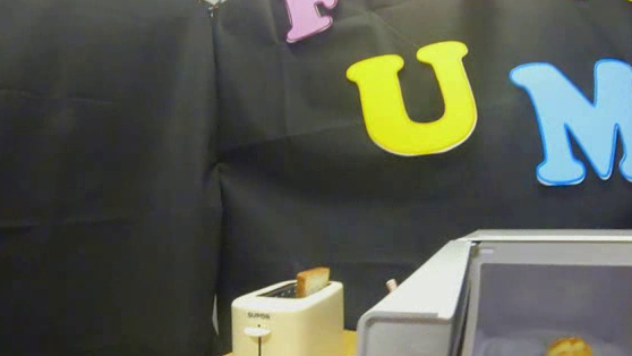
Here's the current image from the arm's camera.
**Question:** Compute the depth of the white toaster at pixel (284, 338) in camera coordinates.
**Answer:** 16.8 inches.

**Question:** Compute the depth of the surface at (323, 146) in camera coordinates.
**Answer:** 36.0 inches.

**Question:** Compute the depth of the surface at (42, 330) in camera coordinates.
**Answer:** 21.9 inches.

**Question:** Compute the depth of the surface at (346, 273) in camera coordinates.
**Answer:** 32.9 inches.

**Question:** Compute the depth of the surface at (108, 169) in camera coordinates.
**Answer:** 31.3 inches.

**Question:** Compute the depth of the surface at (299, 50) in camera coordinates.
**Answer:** 40.5 inches.

